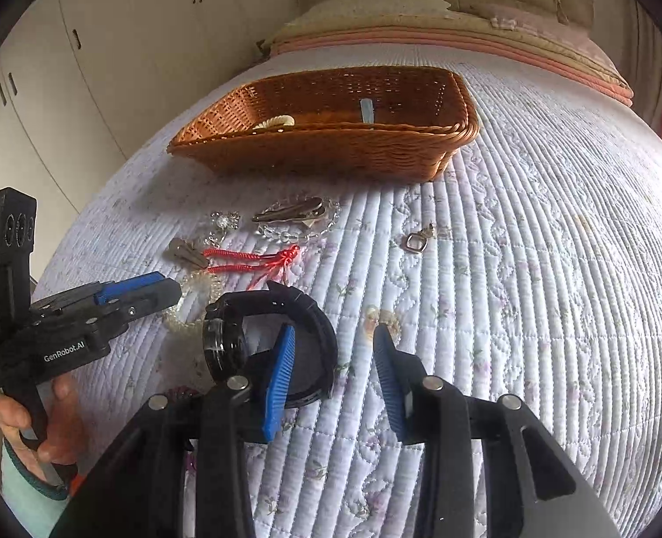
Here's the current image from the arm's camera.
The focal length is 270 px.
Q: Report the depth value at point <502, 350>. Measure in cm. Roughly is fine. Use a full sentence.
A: Point <502, 350> appears at a camera distance of 12 centimeters.
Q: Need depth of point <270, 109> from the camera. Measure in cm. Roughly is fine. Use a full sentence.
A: The estimated depth of point <270, 109> from the camera is 32 centimeters.
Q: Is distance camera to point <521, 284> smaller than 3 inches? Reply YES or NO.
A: NO.
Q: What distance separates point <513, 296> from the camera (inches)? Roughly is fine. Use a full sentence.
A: In this image, the depth of point <513, 296> is roughly 5 inches.
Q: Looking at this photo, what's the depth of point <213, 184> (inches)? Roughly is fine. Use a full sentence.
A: The camera sees point <213, 184> at a depth of 10 inches.
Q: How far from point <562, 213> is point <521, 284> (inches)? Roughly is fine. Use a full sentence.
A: Measured in 3D, the distance from point <521, 284> to point <562, 213> is 4 inches.
